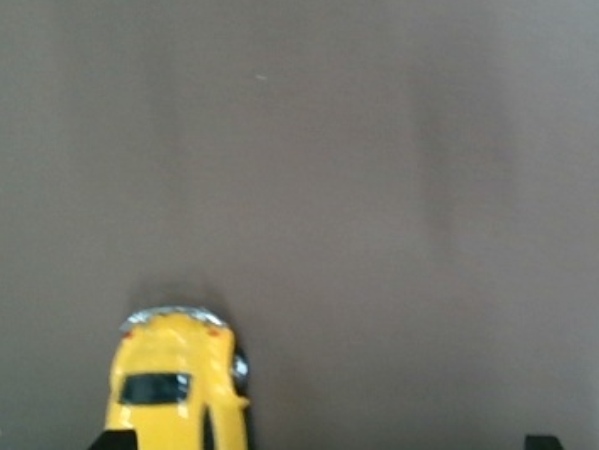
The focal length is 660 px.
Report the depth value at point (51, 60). Depth: 26.7cm.
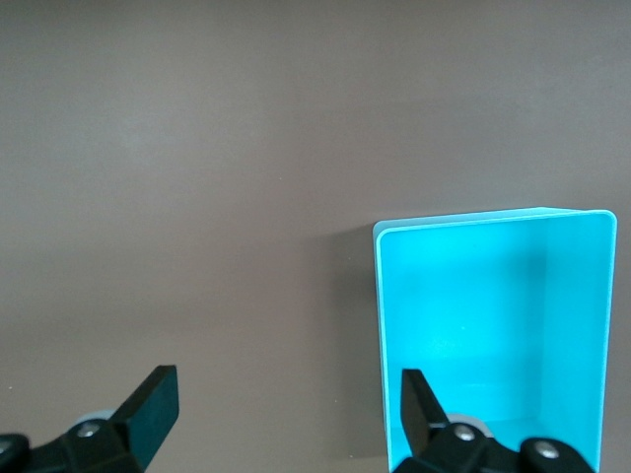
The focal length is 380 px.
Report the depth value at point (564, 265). Depth: 46.1cm.
